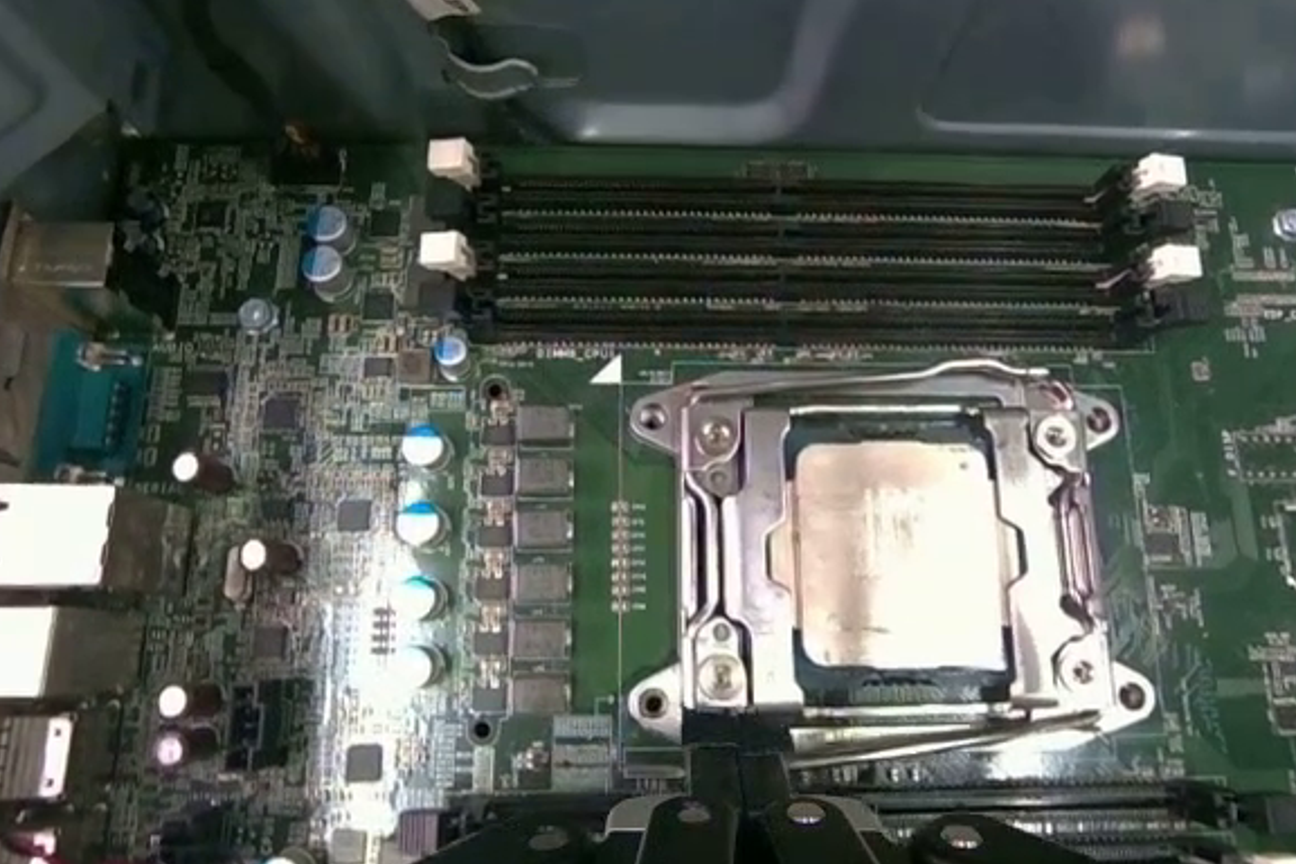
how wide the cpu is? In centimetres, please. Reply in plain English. Close to 4.2 cm.
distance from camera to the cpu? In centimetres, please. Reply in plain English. The camera is 17.4 cm from the cpu.
